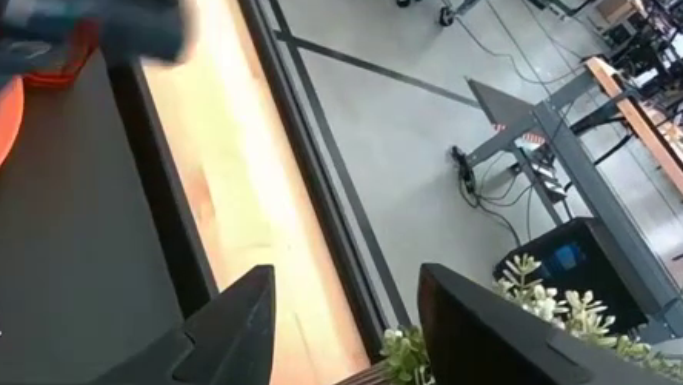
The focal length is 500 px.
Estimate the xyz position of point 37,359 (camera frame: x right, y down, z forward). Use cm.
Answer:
(-16.7, 9.2, 25.5)

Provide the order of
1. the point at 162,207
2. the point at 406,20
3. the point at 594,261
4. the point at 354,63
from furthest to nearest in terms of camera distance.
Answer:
the point at 406,20 → the point at 354,63 → the point at 594,261 → the point at 162,207

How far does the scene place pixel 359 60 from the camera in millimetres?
2687

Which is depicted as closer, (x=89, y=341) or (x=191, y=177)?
(x=89, y=341)

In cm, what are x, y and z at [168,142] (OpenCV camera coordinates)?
(-14.3, -4.1, 39.8)

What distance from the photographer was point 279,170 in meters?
0.47

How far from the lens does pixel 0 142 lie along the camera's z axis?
0.28 m

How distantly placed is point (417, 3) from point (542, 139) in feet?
5.29

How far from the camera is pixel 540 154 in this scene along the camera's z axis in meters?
2.84

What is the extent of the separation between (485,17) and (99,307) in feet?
14.87

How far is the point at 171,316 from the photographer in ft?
1.05

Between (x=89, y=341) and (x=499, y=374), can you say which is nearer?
(x=499, y=374)

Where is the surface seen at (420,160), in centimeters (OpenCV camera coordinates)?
(38.8, -15.8, 253.3)

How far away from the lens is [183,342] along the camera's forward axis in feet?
0.22

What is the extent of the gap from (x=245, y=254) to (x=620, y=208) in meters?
2.29

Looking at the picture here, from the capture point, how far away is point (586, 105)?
256.1 centimetres

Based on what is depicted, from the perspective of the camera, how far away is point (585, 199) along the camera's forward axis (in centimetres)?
239.2

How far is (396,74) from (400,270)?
133.9 centimetres

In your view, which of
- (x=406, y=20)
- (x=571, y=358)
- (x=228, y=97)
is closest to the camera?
(x=571, y=358)

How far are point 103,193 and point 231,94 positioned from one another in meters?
0.19

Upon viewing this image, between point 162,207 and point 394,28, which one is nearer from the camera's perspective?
point 162,207

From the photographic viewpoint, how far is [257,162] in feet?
1.50

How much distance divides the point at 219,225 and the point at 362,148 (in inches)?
74.48
